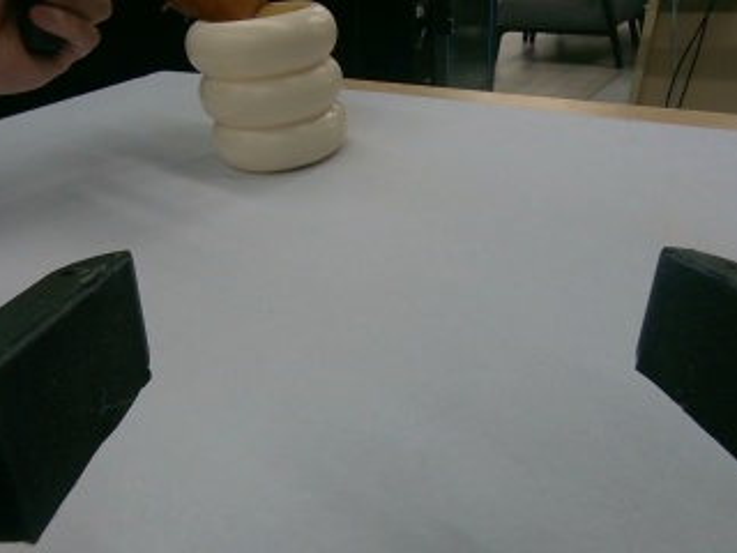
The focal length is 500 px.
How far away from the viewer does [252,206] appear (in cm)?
31.9

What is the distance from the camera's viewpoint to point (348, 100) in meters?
0.503

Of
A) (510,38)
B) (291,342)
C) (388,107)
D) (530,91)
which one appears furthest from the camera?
(510,38)

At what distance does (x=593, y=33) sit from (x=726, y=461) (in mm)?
3516

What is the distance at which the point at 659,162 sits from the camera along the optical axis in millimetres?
318

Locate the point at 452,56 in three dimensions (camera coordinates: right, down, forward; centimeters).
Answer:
(28.2, -74.1, 168.8)

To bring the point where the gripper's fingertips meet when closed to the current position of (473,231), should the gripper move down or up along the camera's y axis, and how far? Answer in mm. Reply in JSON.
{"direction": "up", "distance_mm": 33}

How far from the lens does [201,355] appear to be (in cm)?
20.8

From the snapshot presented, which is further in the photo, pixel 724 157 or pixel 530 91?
pixel 530 91

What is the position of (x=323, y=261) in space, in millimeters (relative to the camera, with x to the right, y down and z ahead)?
(-23, -8, 260)

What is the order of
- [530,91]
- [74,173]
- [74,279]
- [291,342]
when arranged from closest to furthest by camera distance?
[74,279]
[291,342]
[74,173]
[530,91]

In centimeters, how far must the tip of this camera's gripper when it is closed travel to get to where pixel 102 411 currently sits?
6.1

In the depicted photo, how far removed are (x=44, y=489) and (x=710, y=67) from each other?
1588 millimetres

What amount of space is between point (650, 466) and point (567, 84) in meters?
3.141

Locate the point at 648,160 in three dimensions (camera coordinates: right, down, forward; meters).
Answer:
(0.178, -0.074, 0.321)

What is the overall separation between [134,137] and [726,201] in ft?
1.525

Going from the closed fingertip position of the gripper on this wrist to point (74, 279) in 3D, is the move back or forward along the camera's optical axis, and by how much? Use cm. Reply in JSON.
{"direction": "back", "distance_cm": 3.8}

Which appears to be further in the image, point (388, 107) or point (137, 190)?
point (388, 107)

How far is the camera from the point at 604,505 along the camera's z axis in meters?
0.143

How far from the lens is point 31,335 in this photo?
0.061 meters

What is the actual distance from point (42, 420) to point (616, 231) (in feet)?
0.853

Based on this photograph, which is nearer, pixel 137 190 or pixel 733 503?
pixel 733 503

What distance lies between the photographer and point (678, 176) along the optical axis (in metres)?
0.299

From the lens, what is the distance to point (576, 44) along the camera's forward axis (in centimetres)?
364.0

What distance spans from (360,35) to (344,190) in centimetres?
129.9

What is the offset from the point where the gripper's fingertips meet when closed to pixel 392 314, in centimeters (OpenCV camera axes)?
(0.5, 0.8, 10.7)

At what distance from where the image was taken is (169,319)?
0.756ft
